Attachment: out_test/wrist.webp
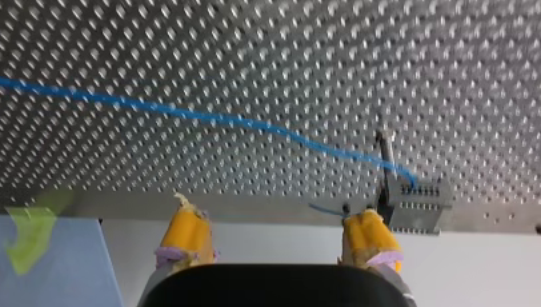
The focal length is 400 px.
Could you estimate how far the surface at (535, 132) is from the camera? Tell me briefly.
Looks like 39.8 centimeters.

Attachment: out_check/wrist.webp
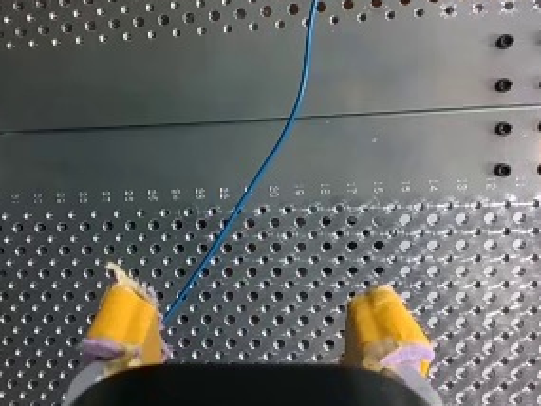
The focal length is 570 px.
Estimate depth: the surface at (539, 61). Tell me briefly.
About 41.3 centimeters from the camera.

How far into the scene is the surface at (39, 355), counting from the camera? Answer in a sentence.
That's 49.0 centimeters.

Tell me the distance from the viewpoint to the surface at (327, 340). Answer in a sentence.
The camera is 45.6 centimeters from the surface at (327, 340).

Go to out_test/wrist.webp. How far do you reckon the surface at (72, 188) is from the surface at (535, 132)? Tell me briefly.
Around 54.6 centimeters.

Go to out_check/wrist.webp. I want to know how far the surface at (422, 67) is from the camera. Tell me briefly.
About 42.3 centimeters.

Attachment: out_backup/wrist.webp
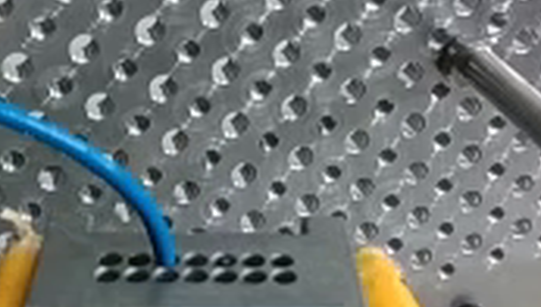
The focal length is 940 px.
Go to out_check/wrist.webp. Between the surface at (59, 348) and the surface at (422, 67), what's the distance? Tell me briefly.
Roughly 37.4 centimeters in a straight line.

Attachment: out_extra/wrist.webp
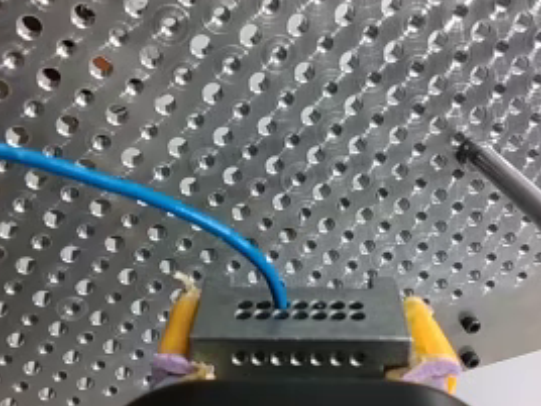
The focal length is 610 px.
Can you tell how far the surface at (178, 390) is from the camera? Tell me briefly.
Looks like 8.3 centimeters.

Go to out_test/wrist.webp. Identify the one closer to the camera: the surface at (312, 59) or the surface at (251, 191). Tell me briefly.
Looks like the surface at (312, 59).

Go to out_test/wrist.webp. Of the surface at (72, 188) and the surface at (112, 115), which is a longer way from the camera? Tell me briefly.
The surface at (72, 188), I'd say.

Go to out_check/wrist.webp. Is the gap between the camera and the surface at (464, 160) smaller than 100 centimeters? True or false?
true

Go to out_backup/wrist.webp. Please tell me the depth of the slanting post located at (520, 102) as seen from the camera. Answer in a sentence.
The depth is 28.3 centimeters.

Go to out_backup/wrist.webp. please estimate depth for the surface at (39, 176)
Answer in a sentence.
It's 28.9 centimeters away.

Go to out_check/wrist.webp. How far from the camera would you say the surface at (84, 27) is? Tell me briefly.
Depth: 45.1 centimeters.

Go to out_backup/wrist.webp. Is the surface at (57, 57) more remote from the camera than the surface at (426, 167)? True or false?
false

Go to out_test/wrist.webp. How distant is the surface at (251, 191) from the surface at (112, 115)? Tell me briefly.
About 18.4 centimeters.

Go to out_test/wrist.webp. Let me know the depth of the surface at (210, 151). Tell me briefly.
Roughly 45.9 centimeters.

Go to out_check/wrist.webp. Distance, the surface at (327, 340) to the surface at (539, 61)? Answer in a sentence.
It comes to 25.6 centimeters.

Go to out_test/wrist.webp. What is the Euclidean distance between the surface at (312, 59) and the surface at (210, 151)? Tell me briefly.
Best guess: 16.5 centimeters.

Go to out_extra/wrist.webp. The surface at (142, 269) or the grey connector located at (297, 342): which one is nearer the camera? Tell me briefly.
the grey connector located at (297, 342)

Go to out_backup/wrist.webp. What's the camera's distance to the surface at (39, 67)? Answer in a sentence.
The surface at (39, 67) sits about 26.8 centimeters away.

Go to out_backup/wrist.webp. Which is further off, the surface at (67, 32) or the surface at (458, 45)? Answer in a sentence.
The surface at (458, 45) is the more distant one.

